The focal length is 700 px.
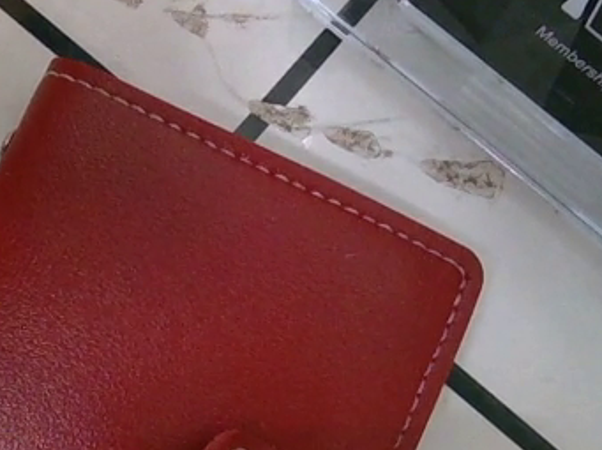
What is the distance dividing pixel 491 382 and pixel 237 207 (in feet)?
0.178

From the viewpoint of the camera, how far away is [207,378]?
103mm

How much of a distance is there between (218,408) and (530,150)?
73 mm

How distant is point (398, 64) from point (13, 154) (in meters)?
0.070

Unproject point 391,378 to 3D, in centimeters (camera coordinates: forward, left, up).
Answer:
(11.1, -1.4, -2.4)

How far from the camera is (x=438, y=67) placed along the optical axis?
132 mm

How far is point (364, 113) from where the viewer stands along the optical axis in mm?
128

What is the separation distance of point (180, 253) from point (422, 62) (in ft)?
0.191

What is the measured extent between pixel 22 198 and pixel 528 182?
8.8cm

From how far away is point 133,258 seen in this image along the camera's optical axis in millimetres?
104

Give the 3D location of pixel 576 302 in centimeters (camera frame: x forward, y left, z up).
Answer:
(13.0, -4.8, -1.4)

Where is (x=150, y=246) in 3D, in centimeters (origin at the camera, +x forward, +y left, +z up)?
(10.5, 2.3, -0.3)

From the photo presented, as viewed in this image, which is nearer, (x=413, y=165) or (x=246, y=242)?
(x=246, y=242)

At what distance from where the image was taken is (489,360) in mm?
125

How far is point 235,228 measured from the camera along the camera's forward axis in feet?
0.355

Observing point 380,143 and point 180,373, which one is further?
point 380,143

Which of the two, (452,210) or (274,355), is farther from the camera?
(452,210)

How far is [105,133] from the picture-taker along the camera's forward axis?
0.106 m

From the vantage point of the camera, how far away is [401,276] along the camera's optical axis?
11.4 cm

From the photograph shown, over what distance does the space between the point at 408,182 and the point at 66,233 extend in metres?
0.060

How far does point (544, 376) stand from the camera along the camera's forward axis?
0.127 metres
